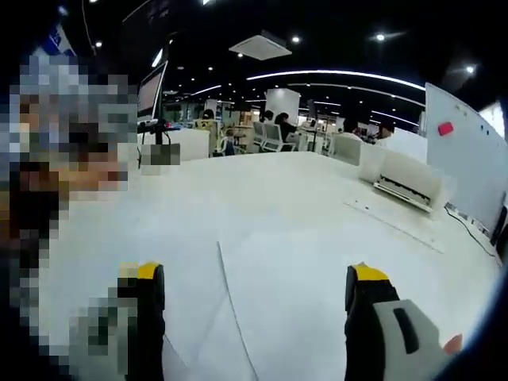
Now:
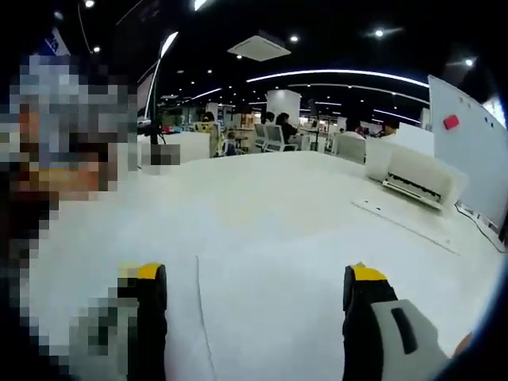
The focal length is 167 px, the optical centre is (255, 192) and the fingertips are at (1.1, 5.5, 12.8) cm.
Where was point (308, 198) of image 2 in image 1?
[304, 197]
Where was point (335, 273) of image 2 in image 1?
[331, 272]
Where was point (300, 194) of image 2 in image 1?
[297, 194]
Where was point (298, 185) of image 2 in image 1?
[296, 185]
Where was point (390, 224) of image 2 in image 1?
[380, 223]
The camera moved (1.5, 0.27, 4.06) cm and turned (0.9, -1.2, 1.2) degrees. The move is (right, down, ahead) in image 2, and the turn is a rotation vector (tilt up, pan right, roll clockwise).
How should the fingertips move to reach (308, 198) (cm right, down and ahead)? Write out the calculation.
Same point in image 1: (304, 197)
Lens distortion: small
Corrected for the turn = (304, 197) rotated by (-0.9, 1.2, -1.2) degrees = (308, 199)
Parallax in y = 199 - 198 = 1 px, too small to triangulate
Depth by eye ≈ 29.5 cm
Right of the camera ≈ 9.7 cm
Down from the camera ≈ 1.1 cm
From the fingertips = (right, down, depth) - fingertips = (9.7, 1.1, 29.5) - (1.1, 5.5, 12.8) = (8.6, -4.4, 16.7) cm
Is that point where the fingertips would close? no
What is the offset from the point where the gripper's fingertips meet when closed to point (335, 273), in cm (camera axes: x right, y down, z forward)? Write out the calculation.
Same point in image 1: (331, 272)
Lens distortion: too large to triangulate
Depth by eye ≈ 13.3 cm
Right of the camera ≈ 7.7 cm
Down from the camera ≈ 7.7 cm
From the fingertips = (right, down, depth) - fingertips = (7.7, 7.7, 13.3) - (1.1, 5.5, 12.8) = (6.6, 2.2, 0.5) cm
Is that point where the fingertips would close? no
